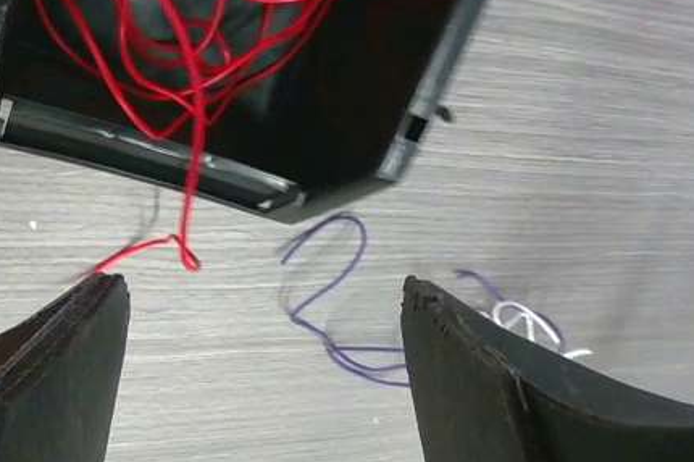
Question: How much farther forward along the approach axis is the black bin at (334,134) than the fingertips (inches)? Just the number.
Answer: 2.7

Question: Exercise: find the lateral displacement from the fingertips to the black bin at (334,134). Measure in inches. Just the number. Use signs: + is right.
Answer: 0.9

